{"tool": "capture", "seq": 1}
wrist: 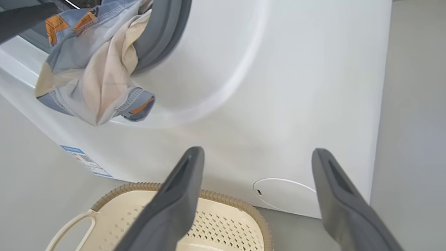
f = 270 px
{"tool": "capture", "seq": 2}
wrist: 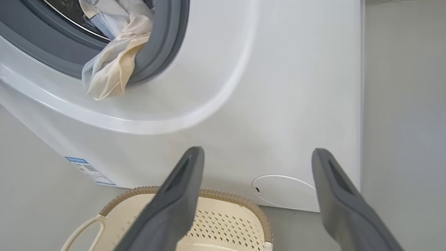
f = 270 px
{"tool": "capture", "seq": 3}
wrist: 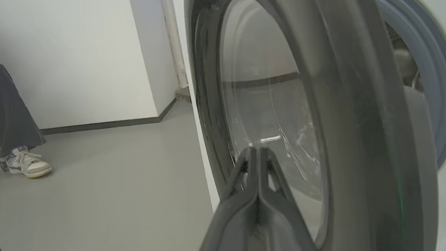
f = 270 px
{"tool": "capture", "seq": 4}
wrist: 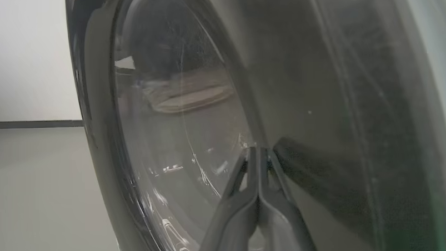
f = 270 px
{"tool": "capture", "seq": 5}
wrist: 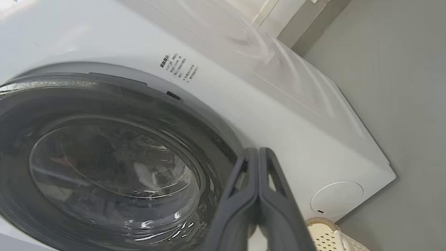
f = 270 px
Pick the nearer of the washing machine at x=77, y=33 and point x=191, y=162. Of the washing machine at x=77, y=33 and point x=191, y=162, the shallower in depth is the washing machine at x=77, y=33.
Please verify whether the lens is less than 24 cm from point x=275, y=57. No
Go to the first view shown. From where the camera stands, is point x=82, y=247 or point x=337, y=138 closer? Depth-wise, of point x=82, y=247 and point x=337, y=138, the nearer is point x=337, y=138.
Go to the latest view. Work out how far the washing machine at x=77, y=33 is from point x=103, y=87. The straight-line distance between the washing machine at x=77, y=33 and point x=103, y=87 is 7.6 cm.
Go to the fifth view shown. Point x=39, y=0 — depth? The z-distance from the camera to point x=39, y=0 is 32.8 cm.
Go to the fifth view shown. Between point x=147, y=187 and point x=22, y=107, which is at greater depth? Ranking point x=147, y=187 and point x=22, y=107 by depth, the farther comes out as point x=147, y=187.
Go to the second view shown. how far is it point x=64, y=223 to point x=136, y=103 In the real scene, point x=64, y=223 and point x=136, y=103 are separated by 42.4 cm, point to point.
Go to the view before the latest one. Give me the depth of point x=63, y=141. Along the camera's viewing axis, point x=63, y=141 is 136.1 cm out.
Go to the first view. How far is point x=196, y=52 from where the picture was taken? The estimated depth of point x=196, y=52 from the camera is 26.0 cm.
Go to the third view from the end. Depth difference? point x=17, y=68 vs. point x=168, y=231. The depth gap between point x=168, y=231 and the farther point x=17, y=68 is 88.8 cm.
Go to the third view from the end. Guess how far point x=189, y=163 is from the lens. In camera coordinates, point x=189, y=163 has a depth of 117.5 cm.
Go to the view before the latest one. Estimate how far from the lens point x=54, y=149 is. Point x=54, y=149 has a depth from the camera of 126.5 cm.
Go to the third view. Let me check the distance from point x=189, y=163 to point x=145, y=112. Point x=189, y=163 and point x=145, y=112 are 64.4 cm apart.
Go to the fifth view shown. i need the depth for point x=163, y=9 Looking through the camera, point x=163, y=9 is about 38.5 cm away.
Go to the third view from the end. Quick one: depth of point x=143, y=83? Point x=143, y=83 has a depth from the camera of 160.7 cm.
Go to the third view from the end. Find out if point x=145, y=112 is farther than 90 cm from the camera Yes
